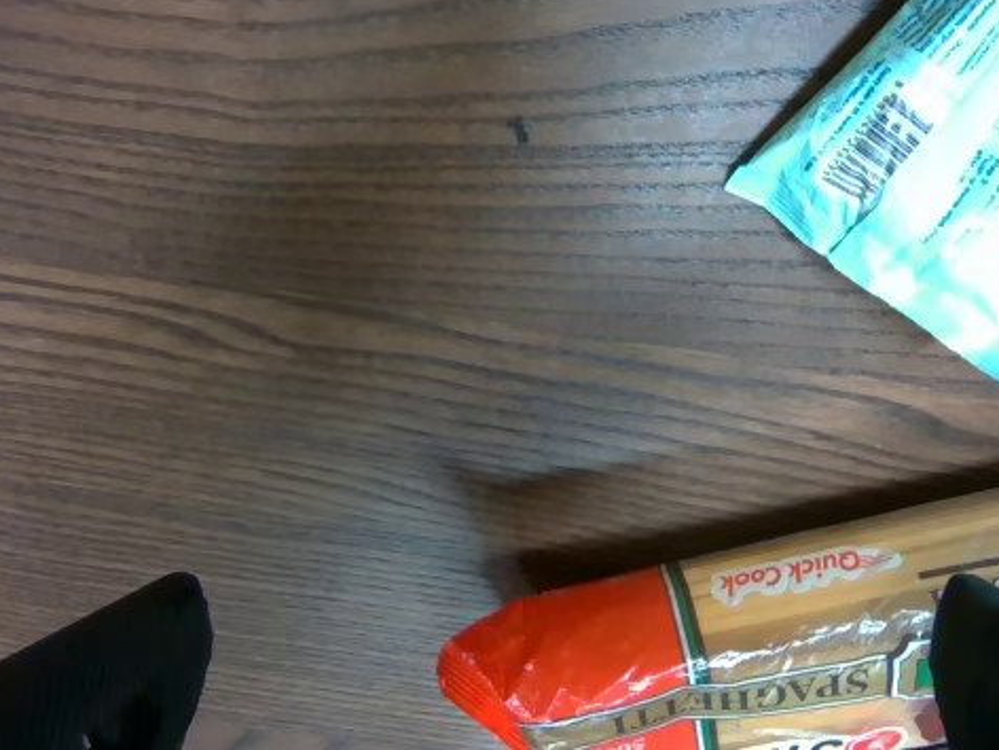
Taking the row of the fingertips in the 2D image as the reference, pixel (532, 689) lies below it.
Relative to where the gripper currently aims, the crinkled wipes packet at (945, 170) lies 0.09 m to the right and 0.04 m up.
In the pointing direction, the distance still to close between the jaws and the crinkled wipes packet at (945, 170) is 0.09 m.
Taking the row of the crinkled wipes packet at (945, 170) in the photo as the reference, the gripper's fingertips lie below it.
